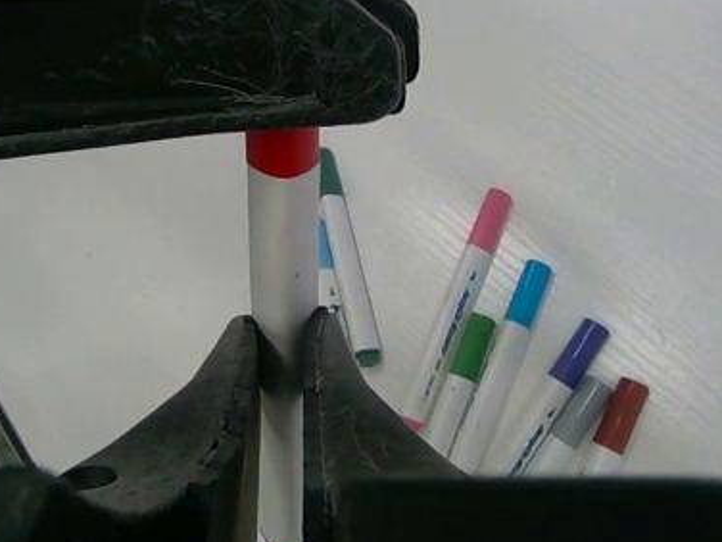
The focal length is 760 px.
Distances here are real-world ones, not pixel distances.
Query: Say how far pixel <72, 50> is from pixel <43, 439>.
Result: 38.9 centimeters
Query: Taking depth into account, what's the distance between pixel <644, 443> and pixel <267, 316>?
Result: 23.2 centimeters
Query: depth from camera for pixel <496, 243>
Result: 36.1 centimeters
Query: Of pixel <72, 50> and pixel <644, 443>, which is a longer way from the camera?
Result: Pixel <644, 443>
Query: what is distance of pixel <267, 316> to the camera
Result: 13.6 centimeters
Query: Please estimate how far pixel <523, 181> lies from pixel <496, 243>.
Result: 3.3 centimeters
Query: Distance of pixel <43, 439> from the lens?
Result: 44.3 centimeters
